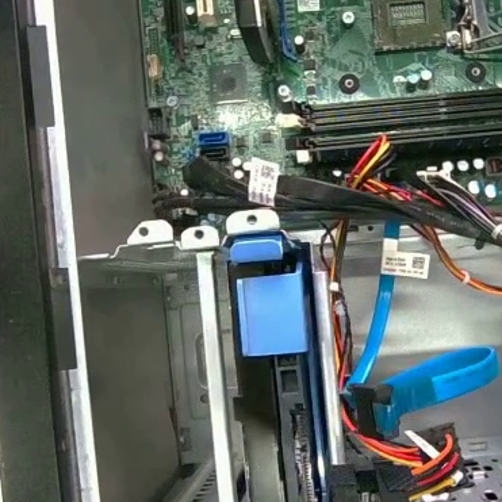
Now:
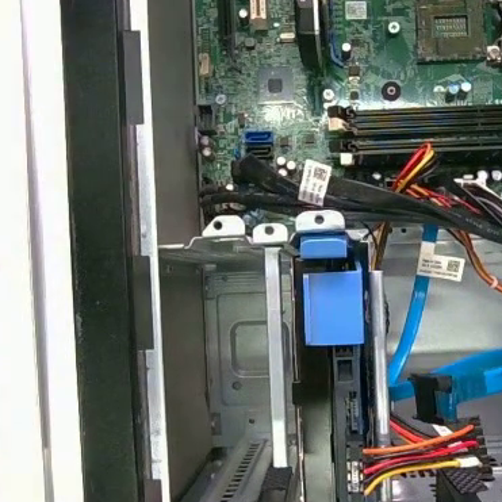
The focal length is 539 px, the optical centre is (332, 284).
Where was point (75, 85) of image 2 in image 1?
out of view
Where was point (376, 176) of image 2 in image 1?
[337, 173]
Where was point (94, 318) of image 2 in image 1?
[8, 338]
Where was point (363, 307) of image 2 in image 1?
[304, 312]
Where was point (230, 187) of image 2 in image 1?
[185, 192]
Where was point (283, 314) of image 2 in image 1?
[220, 323]
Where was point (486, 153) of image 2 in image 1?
[450, 143]
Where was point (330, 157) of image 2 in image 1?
[289, 156]
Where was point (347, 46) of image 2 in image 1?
[299, 39]
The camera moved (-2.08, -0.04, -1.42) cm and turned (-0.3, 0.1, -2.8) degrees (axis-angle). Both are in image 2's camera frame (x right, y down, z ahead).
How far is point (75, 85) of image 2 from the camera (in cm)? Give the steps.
Match in image 1: out of view, so can't triangulate
Depth by eye ≈ 17.4 cm
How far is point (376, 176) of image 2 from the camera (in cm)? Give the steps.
Match in image 1: (337, 173)
Lens distortion: small
Corrected for the turn = (337, 173) rotated by (0.3, -0.1, 2.8) degrees = (342, 170)
Disparity in x = 342 − 376 = -34 px
Pixels from centre = 342 − 332 = 10 px
Depth = (focal length × move right − pixels from centre × move ahead) ÷ disparity = (539 × (-2.08) − 10 × (-1.42)) ÷ (-34) = (-1121.12 − (-14.2)) ÷ (-34) = -1106.92 ÷ (-34) = 32.6 cm
